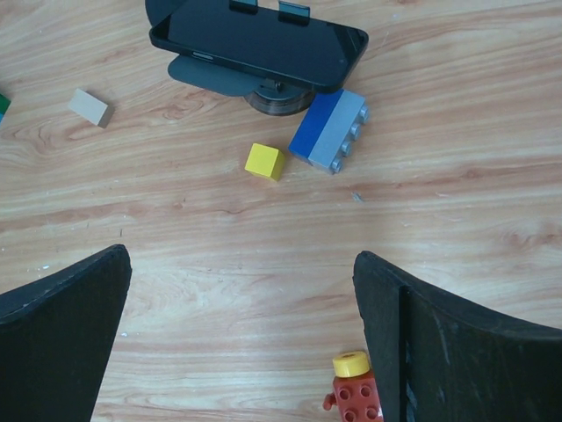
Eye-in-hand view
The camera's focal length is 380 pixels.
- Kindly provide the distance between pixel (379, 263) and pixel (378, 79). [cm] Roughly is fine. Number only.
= 26
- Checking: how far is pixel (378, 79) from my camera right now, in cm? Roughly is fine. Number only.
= 34
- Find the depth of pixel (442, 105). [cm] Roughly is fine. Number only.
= 32
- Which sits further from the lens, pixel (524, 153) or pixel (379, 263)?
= pixel (524, 153)
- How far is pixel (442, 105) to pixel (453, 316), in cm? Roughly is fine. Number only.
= 28
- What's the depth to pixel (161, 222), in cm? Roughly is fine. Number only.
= 37
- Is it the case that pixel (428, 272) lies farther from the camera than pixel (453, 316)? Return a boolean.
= true
